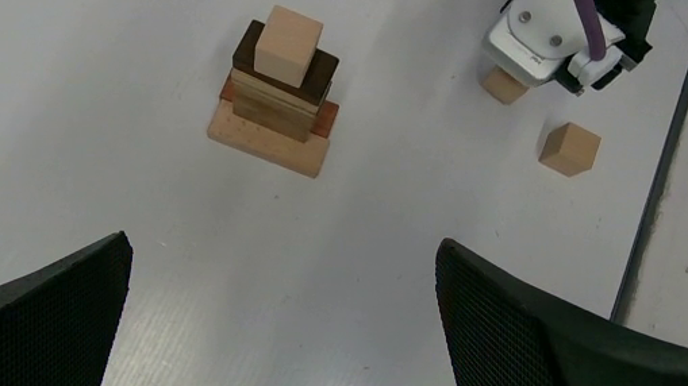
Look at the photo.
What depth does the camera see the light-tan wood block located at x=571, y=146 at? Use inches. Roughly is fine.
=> In camera coordinates, the light-tan wood block located at x=571, y=146 has a depth of 16 in.
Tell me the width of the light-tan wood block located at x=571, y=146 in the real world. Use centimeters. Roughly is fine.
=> The width of the light-tan wood block located at x=571, y=146 is 4 cm.
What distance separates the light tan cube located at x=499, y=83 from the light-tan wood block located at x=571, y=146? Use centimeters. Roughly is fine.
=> Taking depth into account, the light tan cube located at x=499, y=83 and the light-tan wood block located at x=571, y=146 are 8 cm apart.
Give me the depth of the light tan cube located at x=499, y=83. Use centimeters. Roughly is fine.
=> The camera is separated from the light tan cube located at x=499, y=83 by 43 cm.
